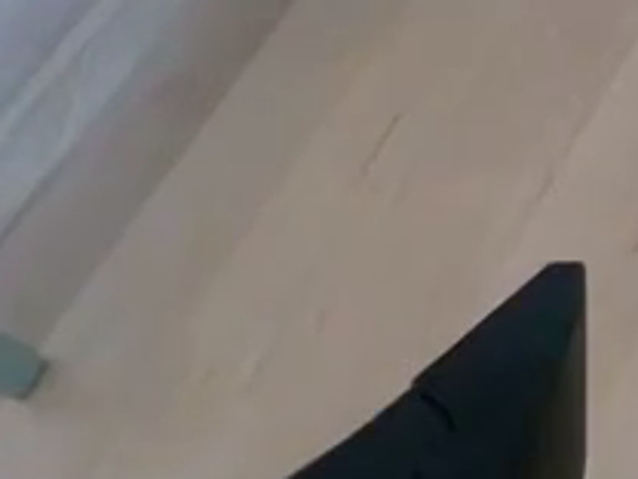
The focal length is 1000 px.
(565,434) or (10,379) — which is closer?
(565,434)

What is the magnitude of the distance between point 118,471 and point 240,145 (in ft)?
0.386

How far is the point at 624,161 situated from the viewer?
1.012 feet

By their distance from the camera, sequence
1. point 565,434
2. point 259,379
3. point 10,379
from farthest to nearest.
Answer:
point 10,379 > point 259,379 > point 565,434

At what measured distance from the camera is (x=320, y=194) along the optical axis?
1.176 feet

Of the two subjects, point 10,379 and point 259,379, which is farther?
point 10,379

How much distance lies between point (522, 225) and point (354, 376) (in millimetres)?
70

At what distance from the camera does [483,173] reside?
33.1cm

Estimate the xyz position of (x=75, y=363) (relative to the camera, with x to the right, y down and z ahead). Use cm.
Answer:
(-7.9, 4.1, 37.6)

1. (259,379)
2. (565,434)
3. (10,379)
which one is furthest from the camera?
(10,379)

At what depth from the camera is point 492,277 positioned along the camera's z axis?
315 millimetres

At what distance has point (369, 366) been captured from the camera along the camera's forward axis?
0.322 metres

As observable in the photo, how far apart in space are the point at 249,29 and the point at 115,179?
0.076 m

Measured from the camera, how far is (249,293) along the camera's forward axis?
0.354m

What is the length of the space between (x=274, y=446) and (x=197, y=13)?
0.188 m

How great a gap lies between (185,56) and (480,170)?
14.4 centimetres

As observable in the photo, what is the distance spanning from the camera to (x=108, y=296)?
38.1 centimetres

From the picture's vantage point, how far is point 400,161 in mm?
349

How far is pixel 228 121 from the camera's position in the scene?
0.393 m

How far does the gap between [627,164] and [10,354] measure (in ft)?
0.694

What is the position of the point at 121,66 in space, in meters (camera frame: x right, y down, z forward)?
(-0.077, -0.071, 0.431)

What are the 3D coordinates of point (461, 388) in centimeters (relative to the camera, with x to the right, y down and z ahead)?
(1.1, 1.1, 7.6)
